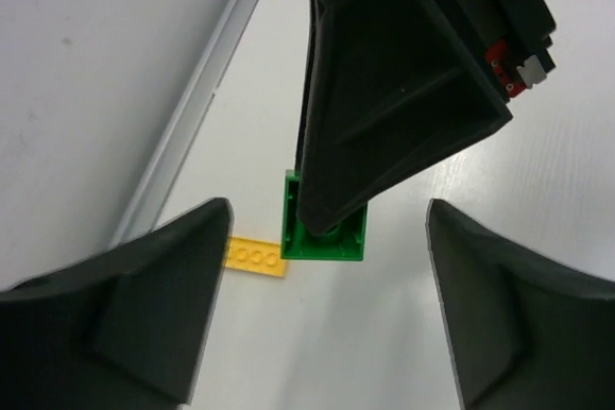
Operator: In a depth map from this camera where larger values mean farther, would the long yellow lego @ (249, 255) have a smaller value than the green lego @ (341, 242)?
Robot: No
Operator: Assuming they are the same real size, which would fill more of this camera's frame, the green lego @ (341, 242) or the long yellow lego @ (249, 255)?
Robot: The green lego
